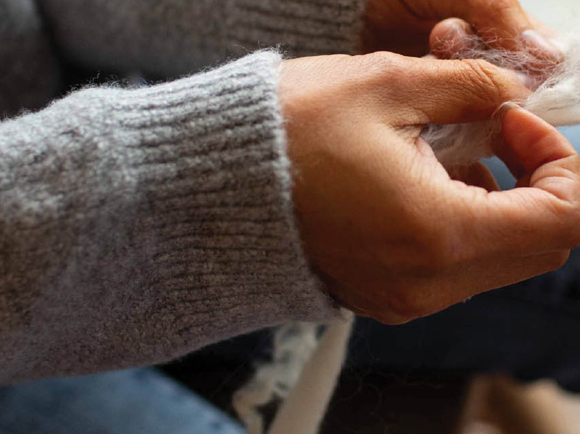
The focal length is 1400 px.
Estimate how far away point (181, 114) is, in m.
0.45
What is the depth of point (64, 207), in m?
0.43
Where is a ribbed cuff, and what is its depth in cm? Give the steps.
Location: (222, 207)
Endpoints: (207, 72), (238, 334)
Size in the image = √((238 - 207)² + (334 - 72)²) = 264 px
Physical size ≈ 8.3 cm
Depth = focal length · physical size / size in the image = 1400 · 8.3 / 264 = 44.0 cm
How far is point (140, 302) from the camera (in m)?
0.46
